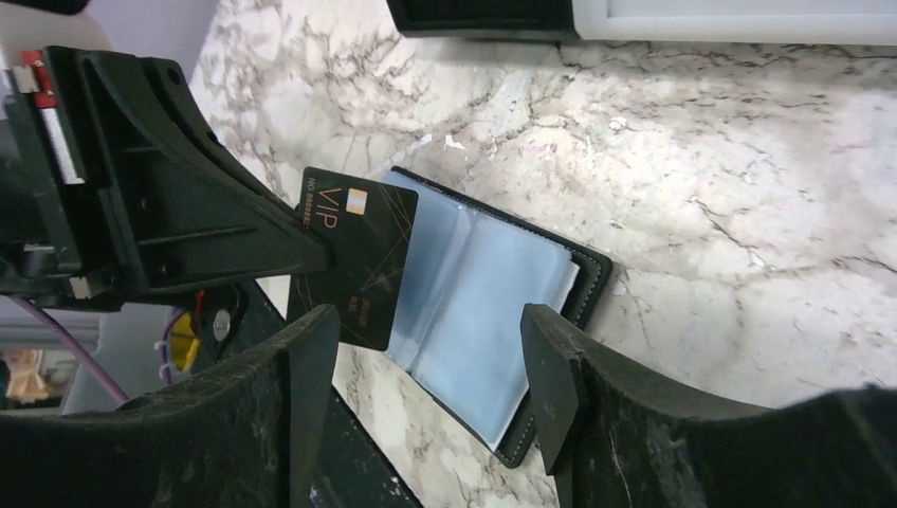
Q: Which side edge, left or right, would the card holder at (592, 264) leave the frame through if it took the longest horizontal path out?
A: left
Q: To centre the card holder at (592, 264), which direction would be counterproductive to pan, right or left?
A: left
